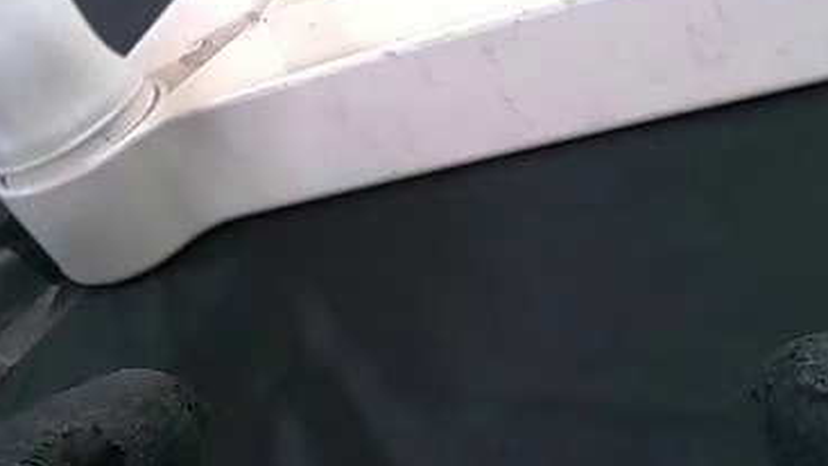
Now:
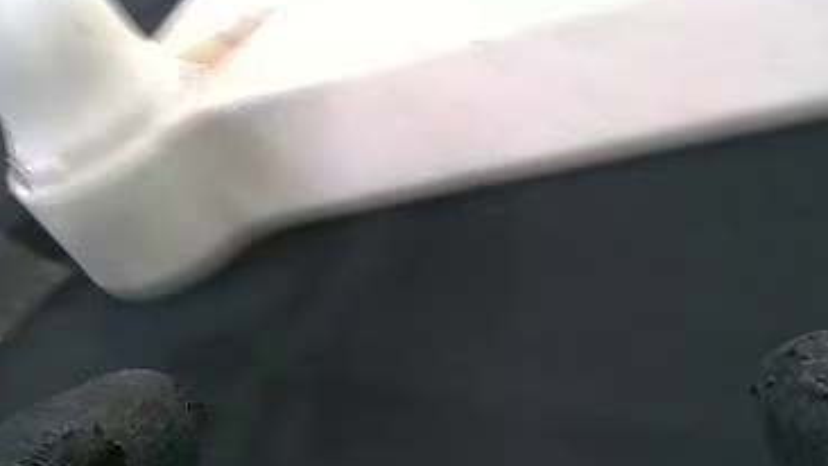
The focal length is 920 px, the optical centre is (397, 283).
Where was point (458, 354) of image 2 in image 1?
[462, 336]
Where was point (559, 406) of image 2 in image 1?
[557, 377]
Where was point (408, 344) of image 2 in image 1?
[416, 331]
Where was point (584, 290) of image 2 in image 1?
[574, 278]
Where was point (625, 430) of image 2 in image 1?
[616, 395]
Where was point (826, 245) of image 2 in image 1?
[785, 233]
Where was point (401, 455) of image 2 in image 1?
[416, 425]
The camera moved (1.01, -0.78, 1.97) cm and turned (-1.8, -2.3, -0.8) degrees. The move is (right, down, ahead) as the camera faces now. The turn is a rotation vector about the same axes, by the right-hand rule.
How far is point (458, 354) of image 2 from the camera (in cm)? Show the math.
In image 1: (462, 336)
Lens distortion: small
With the camera's turn undone = (462, 336) rotated by (1.8, 2.3, 0.8) degrees = (499, 308)
Disparity in y = 308 − 354 = -46 px
Pixels from centre = 308 − 283 = 25 px
Depth = (focal length × move down − pixels from centre × move ahead) ÷ disparity = (920 × (-0.78) − 25 × 1.97) ÷ (-46) = (-717.6 − 49.25) ÷ (-46) = -766.85 ÷ (-46) = 16.7 cm
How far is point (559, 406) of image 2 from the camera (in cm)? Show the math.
In image 1: (557, 377)
Lens distortion: small
With the camera's turn undone = (557, 377) rotated by (1.8, 2.3, 0.8) degrees = (594, 351)
Disparity in y = 351 − 406 = -55 px
Pixels from centre = 351 − 283 = 68 px
Depth = (focal length × move down − pixels from centre × move ahead) ÷ disparity = (920 × (-0.78) − 68 × 1.97) ÷ (-55) = (-717.6 − 133.96) ÷ (-55) = -851.56 ÷ (-55) = 15.5 cm
